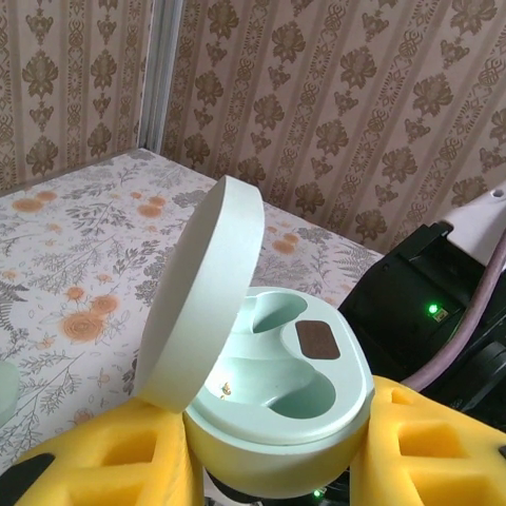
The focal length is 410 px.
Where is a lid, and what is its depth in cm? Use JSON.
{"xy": [203, 285], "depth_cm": 6.1}
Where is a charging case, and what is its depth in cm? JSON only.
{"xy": [261, 366], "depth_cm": 8.3}
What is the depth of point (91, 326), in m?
0.466
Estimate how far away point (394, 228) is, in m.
0.842
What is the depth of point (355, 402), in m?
0.073
